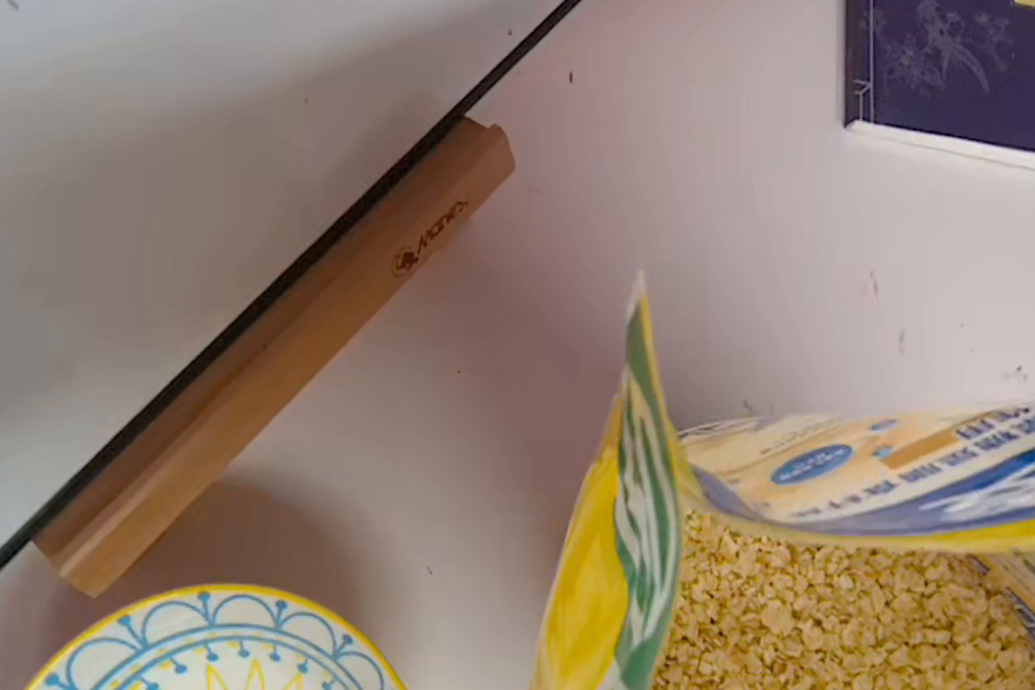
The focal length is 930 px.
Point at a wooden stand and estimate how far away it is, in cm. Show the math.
Pixel: (196, 436)
Edges: (60, 574), (503, 132)
Apparent size = sqrt((503 - 60)**2 + (574 - 132)**2) = 626 px
Physical size ~ 18.8 cm
Depth = focal length * physical size / apparent size = 930 * 18.8 / 626 = 27.9 cm
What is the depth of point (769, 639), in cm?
33.0
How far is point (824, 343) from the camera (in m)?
0.403
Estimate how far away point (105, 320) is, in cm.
25.7
